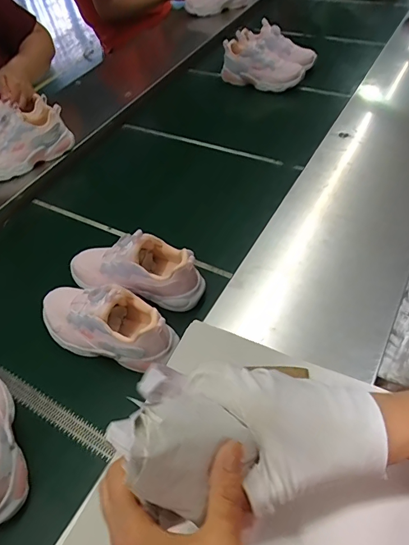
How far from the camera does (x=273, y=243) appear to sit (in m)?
0.662

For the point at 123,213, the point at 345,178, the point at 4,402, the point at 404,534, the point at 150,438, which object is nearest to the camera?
the point at 150,438

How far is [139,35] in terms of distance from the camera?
1.415m

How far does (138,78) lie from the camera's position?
1571 millimetres

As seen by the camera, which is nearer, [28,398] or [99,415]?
[28,398]

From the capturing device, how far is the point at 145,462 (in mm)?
209

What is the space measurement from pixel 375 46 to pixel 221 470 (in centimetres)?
119.4

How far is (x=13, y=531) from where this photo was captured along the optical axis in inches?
18.34

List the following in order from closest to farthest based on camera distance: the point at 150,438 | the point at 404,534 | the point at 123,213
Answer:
the point at 150,438 → the point at 404,534 → the point at 123,213

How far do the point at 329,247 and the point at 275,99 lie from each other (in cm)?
54.0

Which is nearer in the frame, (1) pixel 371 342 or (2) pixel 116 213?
(1) pixel 371 342

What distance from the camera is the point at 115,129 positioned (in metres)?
1.047

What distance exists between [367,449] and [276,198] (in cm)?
59.8

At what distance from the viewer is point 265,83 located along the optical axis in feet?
3.314

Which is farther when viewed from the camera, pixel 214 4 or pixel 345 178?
pixel 214 4

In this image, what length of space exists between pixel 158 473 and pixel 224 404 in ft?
0.217

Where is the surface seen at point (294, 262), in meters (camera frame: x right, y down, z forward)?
(0.141, -0.016, 0.630)

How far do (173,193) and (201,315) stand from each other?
545 millimetres

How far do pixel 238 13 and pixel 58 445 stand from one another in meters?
1.393

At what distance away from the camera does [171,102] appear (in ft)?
3.747

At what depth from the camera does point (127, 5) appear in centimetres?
133.6

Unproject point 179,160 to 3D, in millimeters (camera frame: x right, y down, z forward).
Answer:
(-62, -281, 1004)

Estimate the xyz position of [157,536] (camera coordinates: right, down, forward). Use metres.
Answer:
(-0.026, 0.147, 0.224)
